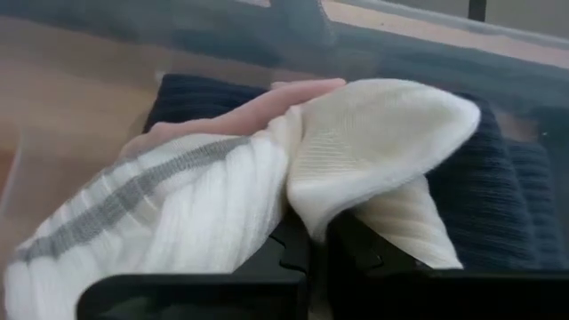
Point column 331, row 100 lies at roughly 0.101 meters from the camera.
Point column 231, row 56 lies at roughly 0.149 meters from the camera.
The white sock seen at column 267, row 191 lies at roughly 0.090 meters from the camera.
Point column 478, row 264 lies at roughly 0.097 meters from the camera.
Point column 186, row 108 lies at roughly 0.127 meters from the camera.
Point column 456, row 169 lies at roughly 0.110 meters from the camera.
